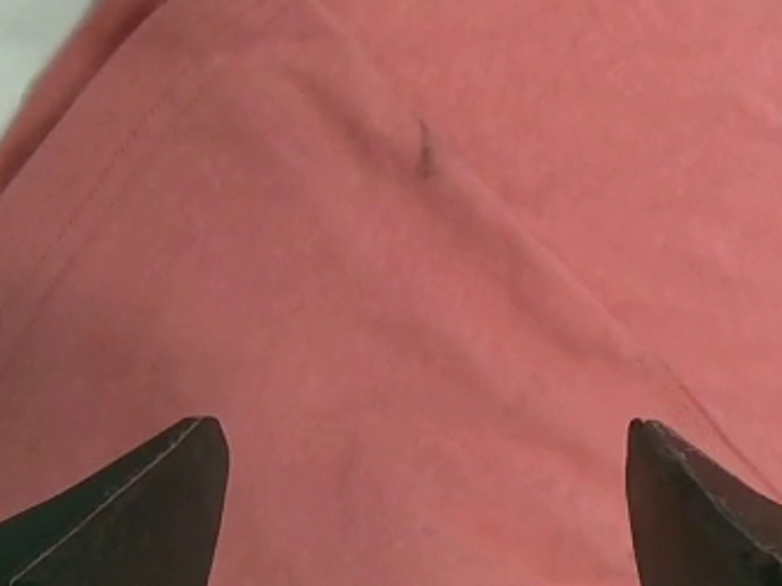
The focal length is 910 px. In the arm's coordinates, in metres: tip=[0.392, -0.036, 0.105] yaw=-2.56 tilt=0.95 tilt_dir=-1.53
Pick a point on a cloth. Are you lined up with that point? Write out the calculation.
Cloth: at (554, 115)
Going straight down, the gripper lands at: (207, 364)
Gap right in the picture ≈ 0.113 m
Gap up in the picture ≈ 0.070 m
Picture right, in the arm's axes = (cos(yaw), sin(yaw)) = (cos(-2.56), sin(-2.56)) = (-0.836, -0.549)
Picture up, in the arm's axes = (-sin(yaw), cos(yaw)) = (0.549, -0.836)
Move = gap right * picture right + gap up * picture up = 0.113 * (-0.836, -0.549) + 0.070 * (0.549, -0.836) = (-0.056, -0.121) m
New position = tip + move = (0.392, -0.036) + (-0.056, -0.121) = (0.336, -0.157) m
Distance to move = sqrt((-0.056)^2 + (-0.121)^2) = 0.133 m
Lined up (within 0.02 m)? 0.133 >= 0.02, so no
